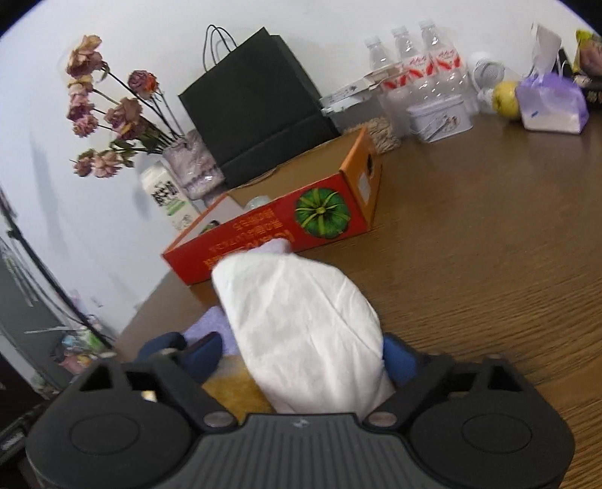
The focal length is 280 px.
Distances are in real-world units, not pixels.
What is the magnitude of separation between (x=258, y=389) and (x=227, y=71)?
1.797ft

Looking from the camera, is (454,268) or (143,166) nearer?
(454,268)

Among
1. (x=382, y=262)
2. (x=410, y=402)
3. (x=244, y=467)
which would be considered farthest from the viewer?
(x=382, y=262)

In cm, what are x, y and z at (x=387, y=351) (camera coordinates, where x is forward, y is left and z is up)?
(12.0, -3.9, -3.6)

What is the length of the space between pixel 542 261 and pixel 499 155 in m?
0.205

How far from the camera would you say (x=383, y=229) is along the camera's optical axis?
0.269 m

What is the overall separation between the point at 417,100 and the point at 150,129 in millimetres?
556

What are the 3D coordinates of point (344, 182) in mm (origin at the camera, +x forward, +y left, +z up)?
(249, -39, 83)

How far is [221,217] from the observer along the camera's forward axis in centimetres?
53.1

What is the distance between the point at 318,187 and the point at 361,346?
0.585 feet

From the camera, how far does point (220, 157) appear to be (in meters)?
0.543

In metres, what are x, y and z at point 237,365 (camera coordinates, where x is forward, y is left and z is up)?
(0.123, 0.030, -0.044)

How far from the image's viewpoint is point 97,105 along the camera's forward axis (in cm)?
59.6

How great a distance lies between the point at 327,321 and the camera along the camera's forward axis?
0.405 feet

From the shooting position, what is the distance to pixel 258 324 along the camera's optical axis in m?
0.123

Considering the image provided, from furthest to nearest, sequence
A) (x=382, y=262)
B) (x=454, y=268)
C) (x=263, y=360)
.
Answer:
(x=382, y=262), (x=454, y=268), (x=263, y=360)

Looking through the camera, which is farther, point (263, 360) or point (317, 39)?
point (317, 39)

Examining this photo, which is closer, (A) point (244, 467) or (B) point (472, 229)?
(A) point (244, 467)

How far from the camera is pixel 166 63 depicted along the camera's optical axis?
1.654 ft

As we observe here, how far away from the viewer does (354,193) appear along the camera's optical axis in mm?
258

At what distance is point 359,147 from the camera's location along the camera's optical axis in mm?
312

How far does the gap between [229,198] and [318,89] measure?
1.010 feet

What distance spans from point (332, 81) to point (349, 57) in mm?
69
